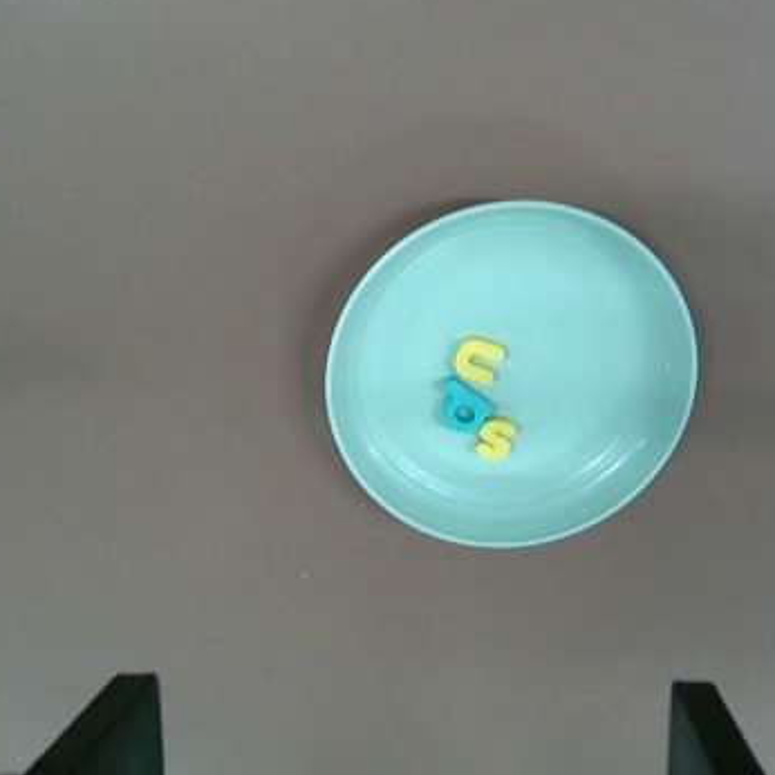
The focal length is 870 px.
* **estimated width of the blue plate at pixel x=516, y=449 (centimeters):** 19.7
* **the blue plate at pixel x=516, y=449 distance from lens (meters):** 0.497
